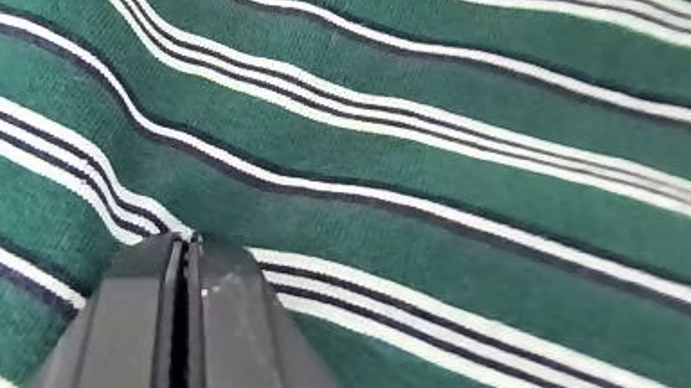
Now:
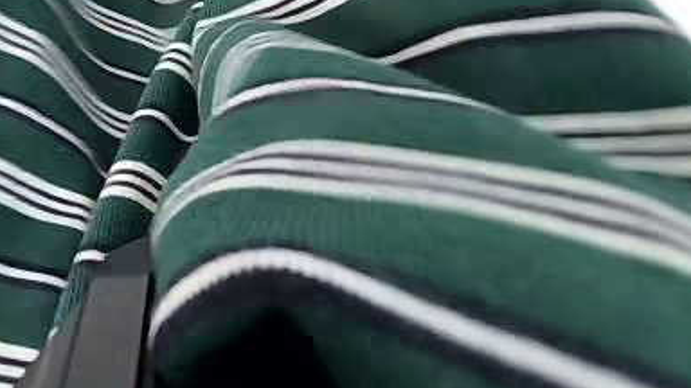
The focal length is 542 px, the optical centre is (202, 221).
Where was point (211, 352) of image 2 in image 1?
moved
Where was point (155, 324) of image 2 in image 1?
moved
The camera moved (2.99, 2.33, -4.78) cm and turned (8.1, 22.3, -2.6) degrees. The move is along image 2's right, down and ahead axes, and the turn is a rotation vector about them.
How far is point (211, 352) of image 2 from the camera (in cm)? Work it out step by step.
Match in image 1: it moved, so can't triangulate
Depth by eye ≈ 6.1 cm
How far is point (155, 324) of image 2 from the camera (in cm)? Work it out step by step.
Match in image 1: it moved, so can't triangulate
Depth by eye ≈ 6.3 cm
